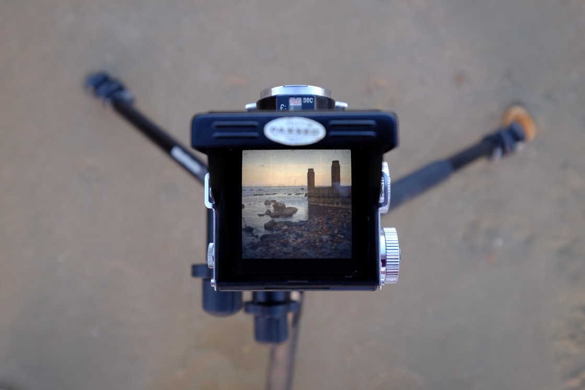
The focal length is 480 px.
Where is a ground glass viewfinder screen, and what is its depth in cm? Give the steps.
Location: (296, 204)
Opposite edges: (242, 203), (350, 205)
Apparent size = sqrt((350 - 242)^2 + (205 - 203)^2) = 108 px
True size: about 5.8 cm
Distance from the camera = focal length * true size / apparent size = 480 * 5.8 / 108 = 25.8 cm
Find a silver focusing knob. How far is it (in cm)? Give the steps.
Location: (389, 256)
Opposite edges: (389, 227), (389, 282)
Apparent size = 282 - 227 = 55 px
True size: about 3.0 cm
Distance from the camera = focal length * true size / apparent size = 480 * 3.0 / 55 = 26.2 cm
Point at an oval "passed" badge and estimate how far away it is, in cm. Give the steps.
Location: (294, 131)
Opposite edges: (264, 130), (326, 132)
Apparent size = sqrt((326 - 264)^2 + (132 - 130)^2) = 62 px
True size: about 2.9 cm
Distance from the camera = focal length * true size / apparent size = 480 * 2.9 / 62 = 22.5 cm
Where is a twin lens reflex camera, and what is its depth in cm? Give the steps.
Location: (298, 192)
Opposite edges: (256, 103), (344, 288)
Apparent size = sqrt((344 - 256)^2 + (288 - 103)^2) = 205 px
True size: about 10.9 cm
Distance from the camera = focal length * true size / apparent size = 480 * 10.9 / 205 = 25.5 cm
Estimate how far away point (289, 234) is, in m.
0.26
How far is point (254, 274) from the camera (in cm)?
25.9
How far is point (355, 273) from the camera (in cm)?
25.8
